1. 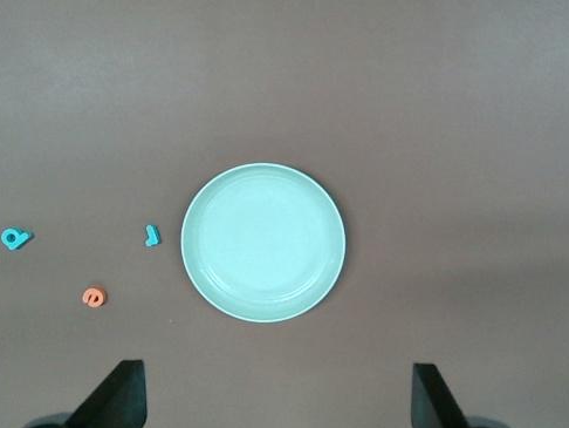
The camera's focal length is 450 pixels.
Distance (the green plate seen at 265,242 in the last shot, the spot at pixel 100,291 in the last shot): 22.5 cm
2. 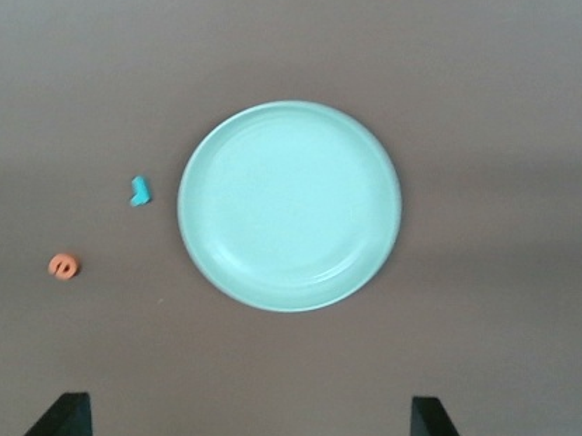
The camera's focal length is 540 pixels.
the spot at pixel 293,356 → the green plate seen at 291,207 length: 16.4 cm
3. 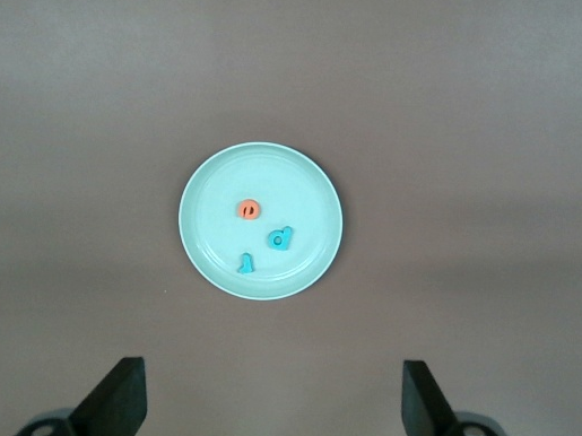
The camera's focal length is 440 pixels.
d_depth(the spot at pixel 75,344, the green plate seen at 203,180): 8.7 cm
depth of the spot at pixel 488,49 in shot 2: 46.7 cm
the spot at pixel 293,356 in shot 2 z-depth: 56.5 cm
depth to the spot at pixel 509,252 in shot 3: 54.6 cm
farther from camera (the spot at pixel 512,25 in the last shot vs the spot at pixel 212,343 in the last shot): the spot at pixel 212,343 in the last shot
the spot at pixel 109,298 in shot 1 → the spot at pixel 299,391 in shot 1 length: 27.9 cm
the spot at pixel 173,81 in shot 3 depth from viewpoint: 52.3 cm
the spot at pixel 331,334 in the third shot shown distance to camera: 59.1 cm
